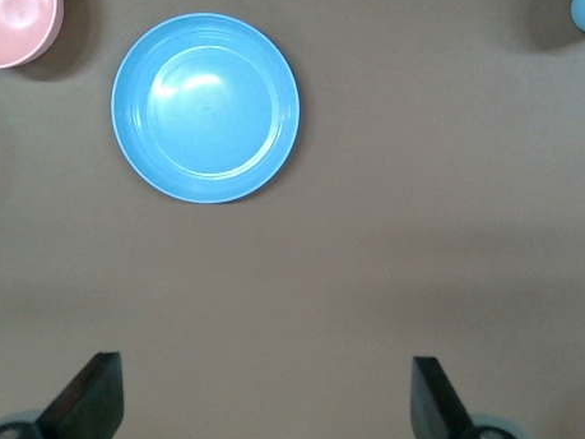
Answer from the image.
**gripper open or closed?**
open, fingers wide apart

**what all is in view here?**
A blue plate, part of a pink dish, a bit of a blue object at the right edge, and two dark gripper fingers over a grey-brown surface.

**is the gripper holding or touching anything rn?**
No, there's nothing between the fingers and they aren't touching anything visible.

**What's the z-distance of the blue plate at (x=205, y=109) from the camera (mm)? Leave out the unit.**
536

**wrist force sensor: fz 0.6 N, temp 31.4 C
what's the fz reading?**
0.6 N

